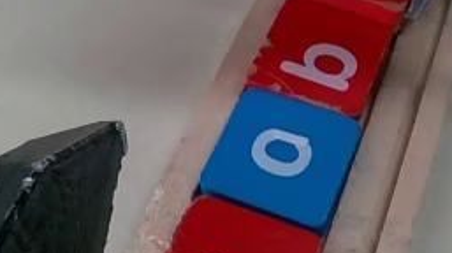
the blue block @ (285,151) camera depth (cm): 16.9
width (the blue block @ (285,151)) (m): 0.032
